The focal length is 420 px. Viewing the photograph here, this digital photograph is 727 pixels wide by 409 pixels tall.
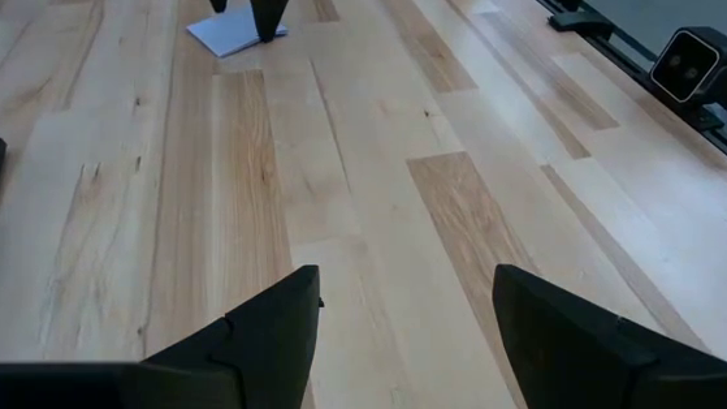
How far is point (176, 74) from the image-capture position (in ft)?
1.229

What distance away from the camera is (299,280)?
95mm

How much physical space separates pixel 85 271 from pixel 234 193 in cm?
9.4

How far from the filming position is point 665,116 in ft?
1.113

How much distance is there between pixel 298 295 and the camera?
0.283ft

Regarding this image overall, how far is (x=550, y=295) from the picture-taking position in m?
0.084

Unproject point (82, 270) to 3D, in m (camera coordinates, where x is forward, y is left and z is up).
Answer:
(0.236, 0.157, -0.037)

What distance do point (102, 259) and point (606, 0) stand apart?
3303mm

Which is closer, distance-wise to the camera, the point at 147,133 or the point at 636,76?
the point at 147,133

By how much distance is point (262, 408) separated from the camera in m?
0.067

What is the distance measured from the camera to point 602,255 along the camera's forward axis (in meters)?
0.245

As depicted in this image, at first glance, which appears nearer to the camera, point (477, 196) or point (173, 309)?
point (173, 309)

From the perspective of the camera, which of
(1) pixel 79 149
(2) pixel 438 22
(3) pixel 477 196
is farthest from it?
(2) pixel 438 22

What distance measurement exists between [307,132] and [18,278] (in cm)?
19.7

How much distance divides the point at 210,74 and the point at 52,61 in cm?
15.0

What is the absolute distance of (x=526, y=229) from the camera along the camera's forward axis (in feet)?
0.844

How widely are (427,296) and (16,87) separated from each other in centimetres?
38.4

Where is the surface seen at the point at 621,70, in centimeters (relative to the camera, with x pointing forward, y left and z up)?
(38.6, -23.9, 12.4)

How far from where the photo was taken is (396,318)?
0.217 m

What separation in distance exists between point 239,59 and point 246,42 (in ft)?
0.094

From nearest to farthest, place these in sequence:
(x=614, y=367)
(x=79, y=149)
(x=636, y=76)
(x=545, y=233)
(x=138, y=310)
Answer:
(x=614, y=367) < (x=138, y=310) < (x=545, y=233) < (x=79, y=149) < (x=636, y=76)

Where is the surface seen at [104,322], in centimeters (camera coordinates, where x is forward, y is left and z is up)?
(21.4, 13.2, -6.0)
